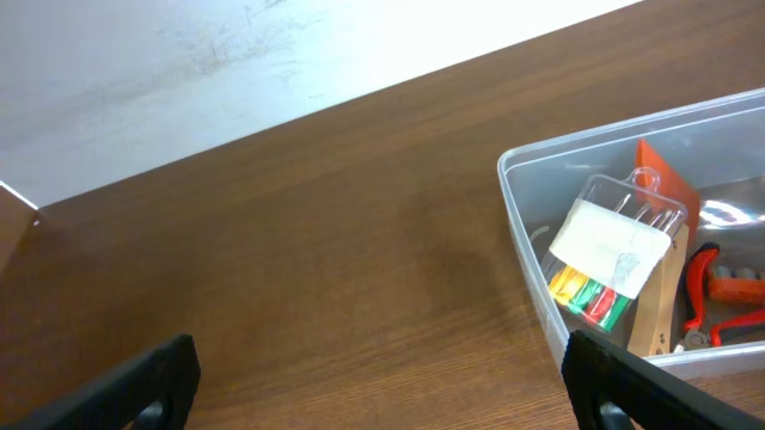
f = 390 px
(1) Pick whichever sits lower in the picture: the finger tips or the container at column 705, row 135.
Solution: the finger tips
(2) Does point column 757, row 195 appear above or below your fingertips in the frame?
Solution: above
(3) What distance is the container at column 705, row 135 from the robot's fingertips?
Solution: 36.7 centimetres
